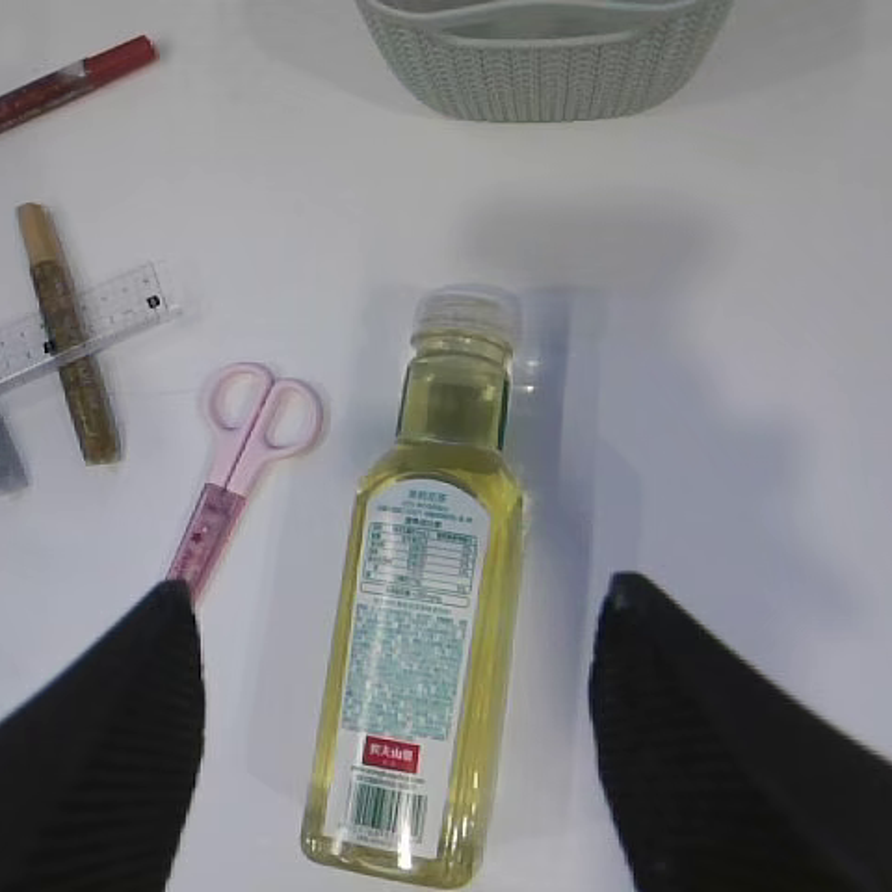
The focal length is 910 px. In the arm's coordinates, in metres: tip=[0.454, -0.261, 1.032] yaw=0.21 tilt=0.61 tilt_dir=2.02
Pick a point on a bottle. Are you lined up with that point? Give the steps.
Bottle: at (426, 616)
Going straight down, the gripper lands at: (473, 580)
Offset right in the picture ≈ -0.016 m
Offset up in the picture ≈ -0.012 m
Picture right, in the arm's axes = (cos(yaw), sin(yaw)) = (cos(0.21), sin(0.21)) = (0.978, 0.208)
Picture up, in the arm's axes = (-sin(yaw), cos(yaw)) = (-0.208, 0.978)
Move = offset right * picture right + offset up * picture up = -0.016 * (0.978, 0.208) + (-0.012) * (-0.208, 0.978) = (-0.013, -0.015) m
New position = tip + move = (0.454, -0.261) + (-0.013, -0.015) = (0.441, -0.276) m
Length of the move = sqrt((-0.013)^2 + (-0.015)^2) = 0.01985 m
Lined up (within 0.02 m)? 0.01985 < 0.02, so yes
